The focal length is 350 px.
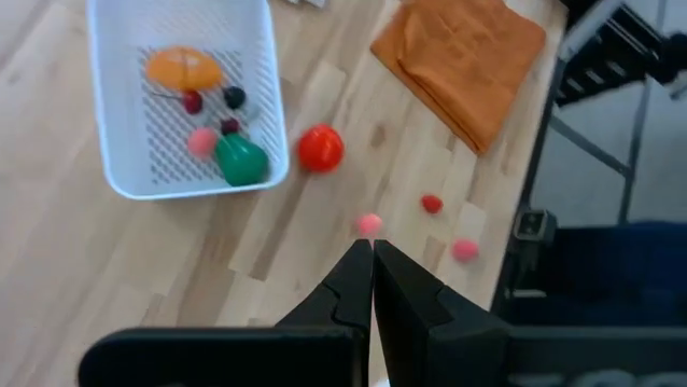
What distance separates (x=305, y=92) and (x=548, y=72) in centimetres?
44.1

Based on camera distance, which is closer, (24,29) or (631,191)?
(24,29)

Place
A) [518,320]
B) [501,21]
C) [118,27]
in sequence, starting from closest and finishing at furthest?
[118,27] < [518,320] < [501,21]

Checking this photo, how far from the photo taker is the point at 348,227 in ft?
1.423

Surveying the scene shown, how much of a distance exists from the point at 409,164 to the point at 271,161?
0.648ft

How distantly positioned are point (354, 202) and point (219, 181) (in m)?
0.163

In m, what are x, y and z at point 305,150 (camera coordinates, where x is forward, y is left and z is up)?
(0.396, 0.043, 0.049)

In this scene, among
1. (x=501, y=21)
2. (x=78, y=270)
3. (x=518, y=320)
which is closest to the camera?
(x=78, y=270)

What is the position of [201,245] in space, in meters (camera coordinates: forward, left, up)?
(0.373, 0.152, -0.055)

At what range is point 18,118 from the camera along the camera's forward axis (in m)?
0.328

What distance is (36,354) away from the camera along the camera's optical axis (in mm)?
314

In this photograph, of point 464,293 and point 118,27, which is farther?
point 464,293

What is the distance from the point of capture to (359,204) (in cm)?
44.3

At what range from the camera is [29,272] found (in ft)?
1.044

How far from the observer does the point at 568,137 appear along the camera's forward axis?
185.8cm

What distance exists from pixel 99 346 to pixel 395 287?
0.055 meters

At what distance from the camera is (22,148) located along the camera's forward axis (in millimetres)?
326

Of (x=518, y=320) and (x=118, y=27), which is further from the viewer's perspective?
(x=518, y=320)

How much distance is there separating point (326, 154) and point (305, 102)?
8.1 centimetres

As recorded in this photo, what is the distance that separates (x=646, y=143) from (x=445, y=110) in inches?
93.49

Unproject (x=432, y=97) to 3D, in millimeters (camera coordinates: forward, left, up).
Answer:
(497, -127, 137)

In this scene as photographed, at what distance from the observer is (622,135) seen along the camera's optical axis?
2040mm

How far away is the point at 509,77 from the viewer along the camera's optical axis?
1.805 feet
